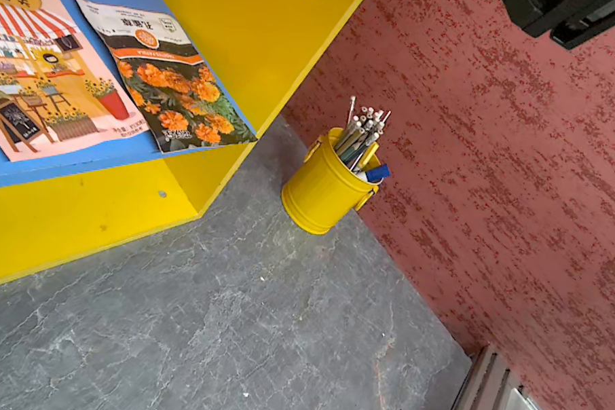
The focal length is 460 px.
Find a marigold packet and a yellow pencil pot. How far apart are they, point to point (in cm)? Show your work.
Marigold packet: at (179, 95), depth ≈ 41.7 cm
Yellow pencil pot: at (324, 191), depth ≈ 61.2 cm
Offset in the image plane ≈ 17.4 cm
Depth offset = 61.2 − 41.7 = 19.5 cm
Distance = √(offset in the image plane² + depth offset²) = √(17.4² + 19.5²) = 26.1 cm
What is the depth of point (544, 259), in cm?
67.5
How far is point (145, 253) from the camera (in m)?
0.482
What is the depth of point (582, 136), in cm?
61.0
